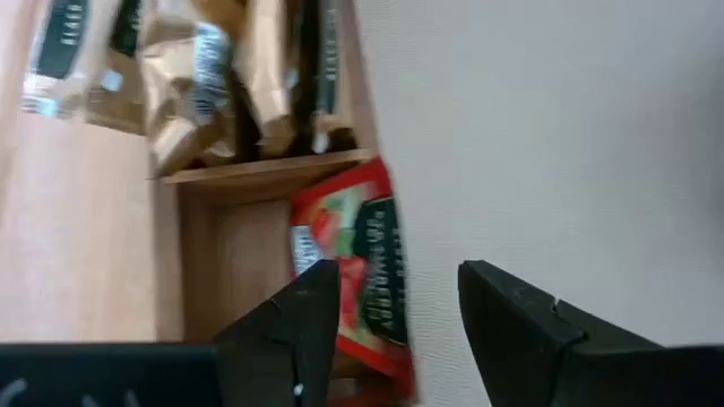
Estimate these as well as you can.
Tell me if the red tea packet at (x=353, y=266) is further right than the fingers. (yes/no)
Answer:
no
